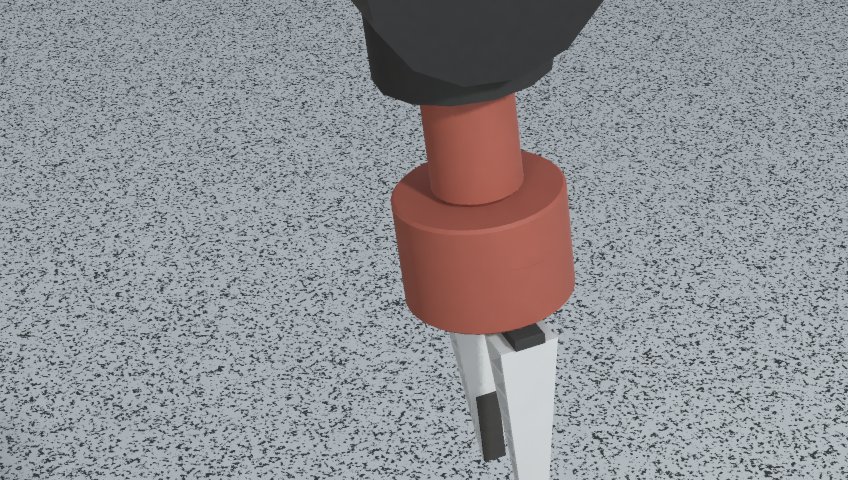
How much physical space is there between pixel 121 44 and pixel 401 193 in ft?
9.474

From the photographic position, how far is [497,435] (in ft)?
2.839

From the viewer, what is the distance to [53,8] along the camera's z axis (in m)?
3.746

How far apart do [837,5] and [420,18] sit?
10.688 feet

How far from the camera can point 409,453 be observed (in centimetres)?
223.4

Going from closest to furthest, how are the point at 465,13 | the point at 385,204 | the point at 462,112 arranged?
the point at 465,13
the point at 462,112
the point at 385,204

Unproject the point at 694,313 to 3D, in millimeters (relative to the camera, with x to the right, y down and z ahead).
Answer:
(427, 116, 2551)

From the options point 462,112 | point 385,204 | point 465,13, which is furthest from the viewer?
point 385,204

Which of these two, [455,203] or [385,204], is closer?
[455,203]

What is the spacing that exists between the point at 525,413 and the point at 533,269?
0.079 m

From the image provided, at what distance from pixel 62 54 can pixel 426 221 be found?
2898mm

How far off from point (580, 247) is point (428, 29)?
2.105 metres

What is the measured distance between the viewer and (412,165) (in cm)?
301.7

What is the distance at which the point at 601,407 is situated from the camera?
2.327 metres

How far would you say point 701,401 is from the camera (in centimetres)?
233.9

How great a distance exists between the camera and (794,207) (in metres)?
2.862

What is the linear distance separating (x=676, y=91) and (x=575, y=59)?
258 mm

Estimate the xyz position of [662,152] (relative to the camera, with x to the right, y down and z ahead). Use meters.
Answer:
(0.452, -0.166, 3.059)

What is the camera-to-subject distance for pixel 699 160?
302.8 centimetres

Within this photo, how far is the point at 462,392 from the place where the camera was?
236.3 centimetres

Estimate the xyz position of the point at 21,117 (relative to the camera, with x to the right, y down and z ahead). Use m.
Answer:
(-0.802, -0.244, 3.217)
